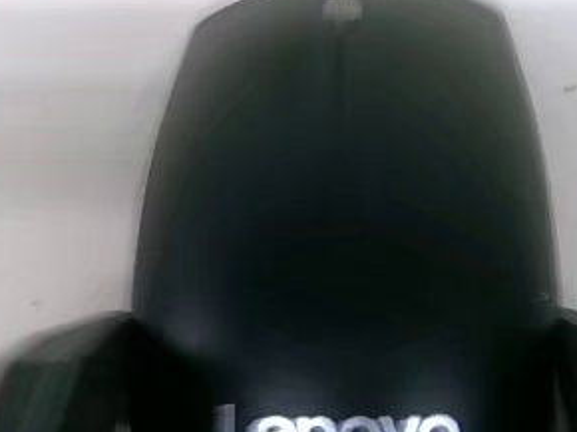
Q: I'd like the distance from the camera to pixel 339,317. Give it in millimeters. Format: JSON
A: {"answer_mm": 89}
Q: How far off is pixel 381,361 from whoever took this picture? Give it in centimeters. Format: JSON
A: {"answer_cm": 8.7}
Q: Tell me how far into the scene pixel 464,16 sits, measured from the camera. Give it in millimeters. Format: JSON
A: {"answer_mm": 130}
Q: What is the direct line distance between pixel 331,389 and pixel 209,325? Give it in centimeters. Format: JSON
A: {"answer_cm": 1.7}
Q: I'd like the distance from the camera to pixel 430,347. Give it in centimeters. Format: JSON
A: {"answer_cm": 8.9}
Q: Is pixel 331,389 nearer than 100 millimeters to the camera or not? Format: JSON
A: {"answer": true}
